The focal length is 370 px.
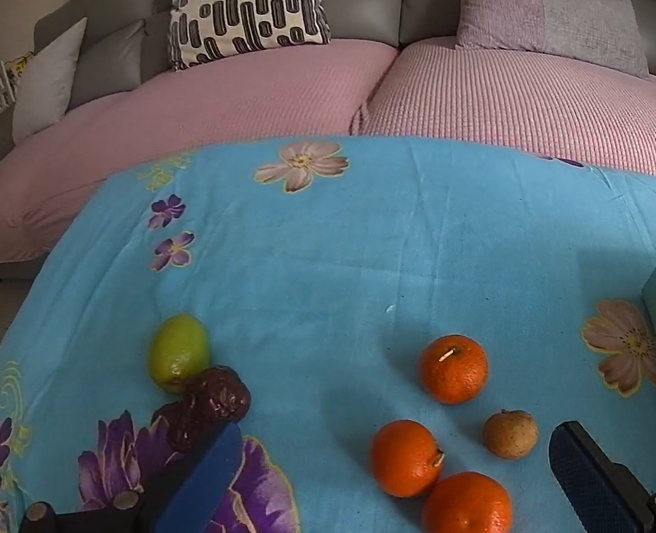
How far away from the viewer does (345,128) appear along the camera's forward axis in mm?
466

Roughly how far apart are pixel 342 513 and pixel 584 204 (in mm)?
293

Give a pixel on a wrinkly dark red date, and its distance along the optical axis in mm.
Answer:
(208,407), 172 mm

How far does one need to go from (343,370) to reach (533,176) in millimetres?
237

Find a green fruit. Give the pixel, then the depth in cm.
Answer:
(176,353), 19.9 cm

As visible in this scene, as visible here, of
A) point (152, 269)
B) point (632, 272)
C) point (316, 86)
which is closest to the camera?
point (632, 272)

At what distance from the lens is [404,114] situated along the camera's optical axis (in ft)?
1.391

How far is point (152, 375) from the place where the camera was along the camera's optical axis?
0.196 meters

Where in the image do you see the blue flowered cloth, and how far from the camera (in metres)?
(386, 250), 0.253 metres

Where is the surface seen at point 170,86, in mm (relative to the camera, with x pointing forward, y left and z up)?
(663, 340, 379)

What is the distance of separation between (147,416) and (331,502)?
12.6 centimetres

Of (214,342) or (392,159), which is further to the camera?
(392,159)

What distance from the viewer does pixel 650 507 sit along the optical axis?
44mm

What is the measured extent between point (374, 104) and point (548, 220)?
1.069 feet

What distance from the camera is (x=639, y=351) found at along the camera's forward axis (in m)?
0.166

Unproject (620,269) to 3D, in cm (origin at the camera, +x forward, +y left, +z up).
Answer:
(20.8, -21.0, 0.5)

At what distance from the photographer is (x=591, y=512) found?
0.060 metres

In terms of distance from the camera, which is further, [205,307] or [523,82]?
[523,82]

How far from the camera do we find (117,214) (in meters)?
0.350

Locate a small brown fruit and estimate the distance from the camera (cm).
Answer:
[509, 434], 13.9 cm

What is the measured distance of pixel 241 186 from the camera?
1.100 ft
